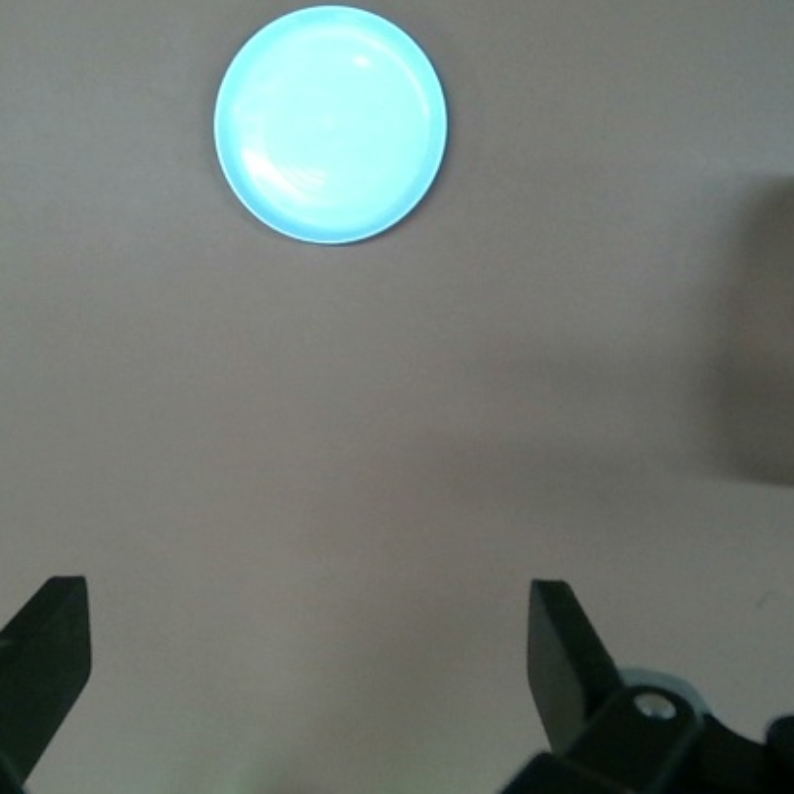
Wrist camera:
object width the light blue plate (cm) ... 18.4
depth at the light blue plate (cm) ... 60.1
